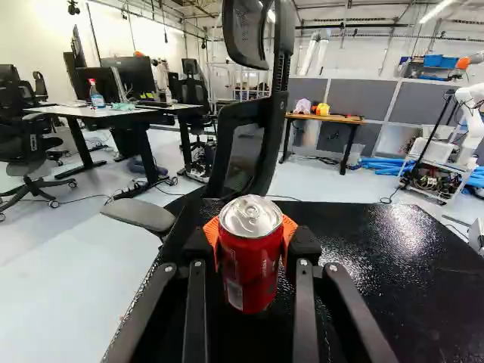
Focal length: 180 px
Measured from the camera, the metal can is fourteen centimetres away.
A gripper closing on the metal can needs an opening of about five centimetres.
